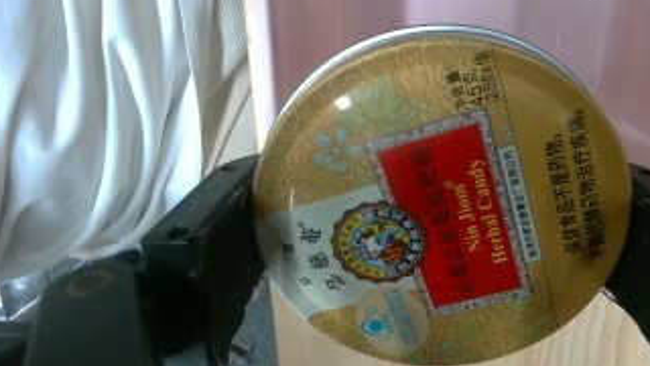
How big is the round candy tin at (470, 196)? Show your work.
Actual size ~ 6.8 cm
Endpoints: (254, 196), (630, 196)
Apparent size = 630 - 254 = 376 px
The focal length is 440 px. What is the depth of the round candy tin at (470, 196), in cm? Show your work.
Distance = focal length * actual size / apparent size = 440 * 6.8 / 376 = 8.0 cm
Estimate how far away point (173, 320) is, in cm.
6.7
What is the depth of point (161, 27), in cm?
24.8
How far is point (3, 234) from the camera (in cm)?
24.0
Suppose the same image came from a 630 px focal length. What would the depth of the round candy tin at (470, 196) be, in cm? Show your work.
Distance = focal length * actual size / apparent size = 630 * 6.8 / 376 = 11.4 cm
